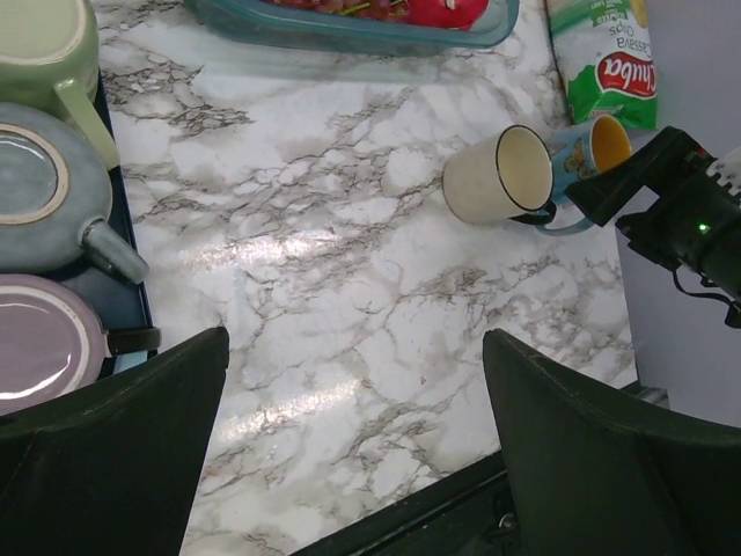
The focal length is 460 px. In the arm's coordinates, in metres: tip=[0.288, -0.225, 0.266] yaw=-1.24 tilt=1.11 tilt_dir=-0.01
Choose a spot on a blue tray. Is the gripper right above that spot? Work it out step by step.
Blue tray: pixel (258, 22)
Spot straight below the gripper: (193, 343)
Offset right in the image: about 0.017 m
Offset up in the image: about 0.229 m
Image right, in the arm's axes = (cos(yaw), sin(yaw)) = (cos(-1.24), sin(-1.24)) = (0.325, -0.946)
Image up, in the arm's axes = (-sin(yaw), cos(yaw)) = (0.946, 0.325)
Move = offset right * image right + offset up * image up = 0.017 * (0.325, -0.946) + 0.229 * (0.946, 0.325) = (0.222, 0.058) m
New position = tip + move = (0.288, -0.225) + (0.222, 0.058) = (0.510, -0.167) m
Distance to move = sqrt(0.222^2 + 0.058^2) = 0.229 m
Lined up (within 0.02 m)? 0.229 >= 0.02, so no
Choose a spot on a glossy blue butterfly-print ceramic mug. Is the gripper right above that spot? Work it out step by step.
Glossy blue butterfly-print ceramic mug: pixel (585, 150)
Spot straight below the gripper: (193, 343)
Offset right in the image: about 0.362 m
Offset up in the image: about 0.201 m
Image right, in the arm's axes = (cos(yaw), sin(yaw)) = (cos(-1.24), sin(-1.24)) = (0.325, -0.946)
Image up, in the arm's axes = (-sin(yaw), cos(yaw)) = (0.946, 0.325)
Move = offset right * image right + offset up * image up = 0.362 * (0.325, -0.946) + 0.201 * (0.946, 0.325) = (0.308, -0.277) m
New position = tip + move = (0.288, -0.225) + (0.308, -0.277) = (0.596, -0.502) m
Distance to move = sqrt(0.308^2 + (-0.277)^2) = 0.414 m
Lined up (within 0.02 m)? 0.414 >= 0.02, so no
